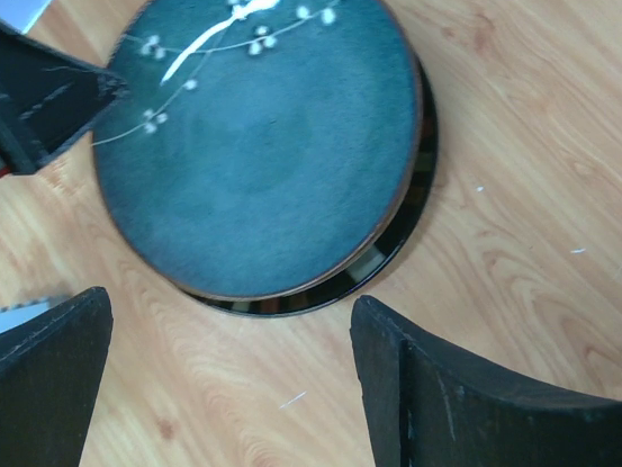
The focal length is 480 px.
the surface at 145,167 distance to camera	0.32m.
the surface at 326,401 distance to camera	0.33m.
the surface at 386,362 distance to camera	0.11m.
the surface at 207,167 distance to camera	0.31m.
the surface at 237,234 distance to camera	0.30m.
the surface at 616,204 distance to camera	0.30m.
